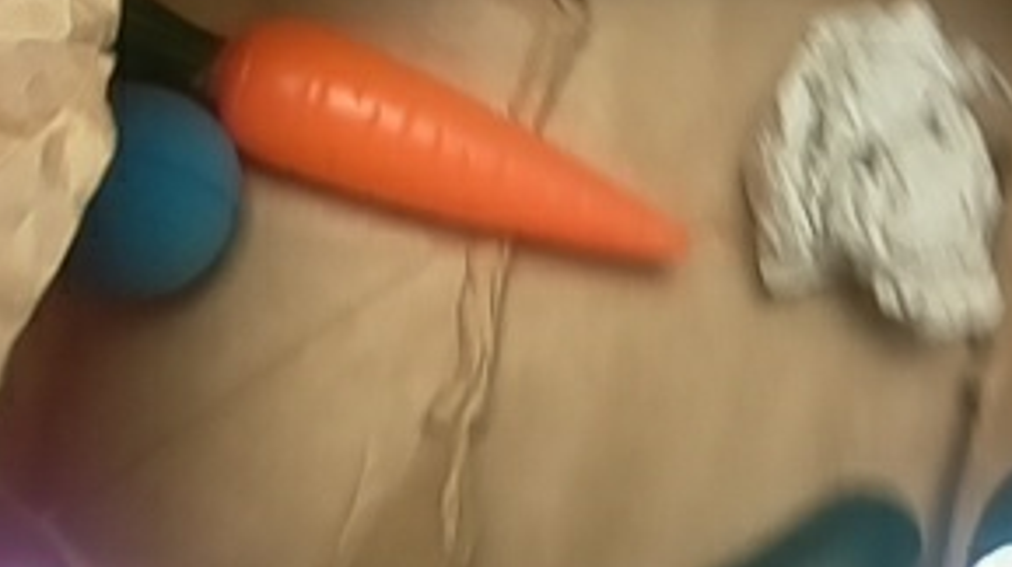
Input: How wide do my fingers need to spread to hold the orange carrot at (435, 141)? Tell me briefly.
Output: Something like 2.6 centimetres.
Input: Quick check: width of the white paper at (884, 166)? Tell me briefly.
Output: About 4.7 centimetres across.
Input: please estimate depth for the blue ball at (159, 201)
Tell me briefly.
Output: Roughly 20.2 centimetres from the viewpoint.
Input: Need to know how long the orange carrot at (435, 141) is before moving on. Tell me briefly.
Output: That's around 9.7 centimetres.
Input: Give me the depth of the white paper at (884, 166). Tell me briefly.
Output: It's about 21.4 centimetres away.
